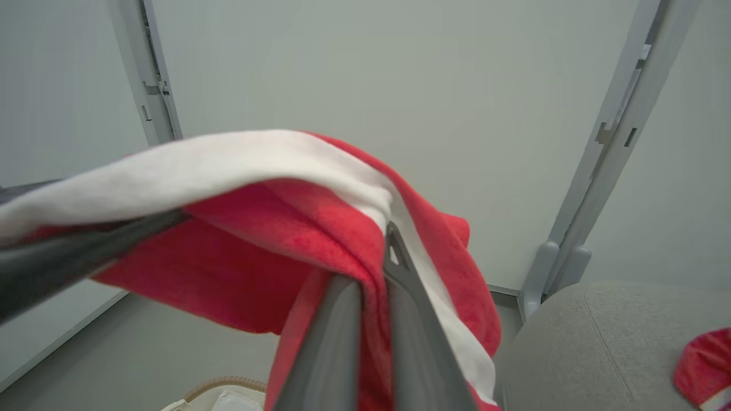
Work out whether point [503, 87] or point [523, 262] is the more distant one. Tell me briefly. -> point [523, 262]
Which lies at the greater depth: point [598, 88] or point [601, 261]? Tell me briefly. -> point [601, 261]
Is point [657, 135] or is point [159, 313] the farther one from the camera? Answer in a sentence. -> Point [159, 313] sits farther back.
Is point [57, 100] in excess of 1 meter from the lens? Write 1 for yes and 0 for no. -> 0
How distant is point [523, 262] from point [159, 313]? Answer in a sentence. -> I'd say 0.893 meters.
